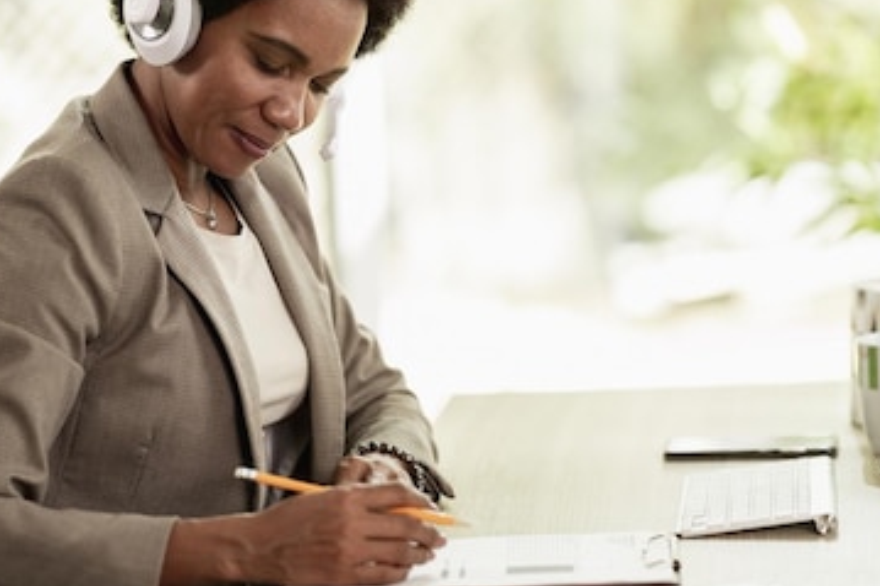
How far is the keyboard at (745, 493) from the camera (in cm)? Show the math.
Opposite edges: (679, 499), (836, 496)
Physical span ≈ 13.0 cm
Span in the image = √((836 - 679)² + (499 - 496)²) = 157 px
Focal length ≈ 3900 px
Distance = focal length × physical span / span in the image = 3900 × 13.0 / 157 = 322.9 cm
